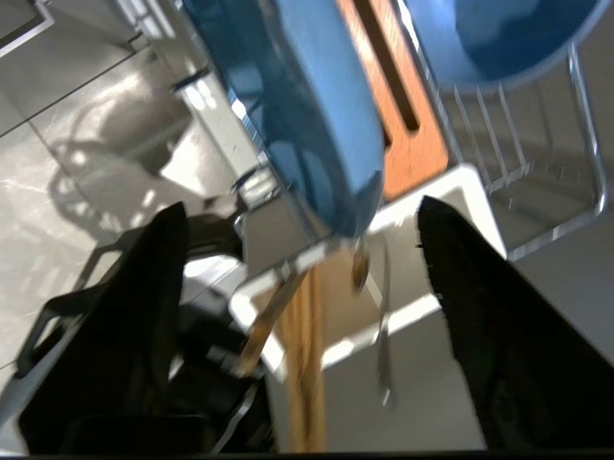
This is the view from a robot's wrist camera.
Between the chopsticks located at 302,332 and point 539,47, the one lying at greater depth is the chopsticks located at 302,332.
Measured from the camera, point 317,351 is 0.265 m away.
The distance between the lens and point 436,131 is 0.236 m.
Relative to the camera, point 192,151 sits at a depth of 0.762 m.
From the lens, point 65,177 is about 0.741 m away.
